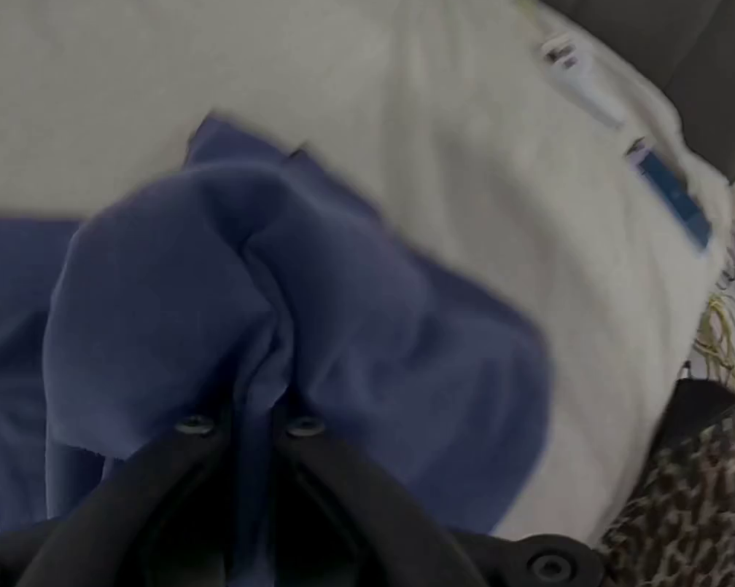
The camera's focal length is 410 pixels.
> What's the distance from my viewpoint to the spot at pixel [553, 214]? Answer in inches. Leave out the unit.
12.6
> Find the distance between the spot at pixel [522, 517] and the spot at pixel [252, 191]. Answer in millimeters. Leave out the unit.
235
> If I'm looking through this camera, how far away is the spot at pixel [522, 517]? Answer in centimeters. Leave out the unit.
21.9
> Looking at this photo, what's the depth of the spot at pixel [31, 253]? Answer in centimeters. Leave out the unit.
16.5
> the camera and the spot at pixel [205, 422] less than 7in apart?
yes
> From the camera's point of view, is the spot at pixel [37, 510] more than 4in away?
yes
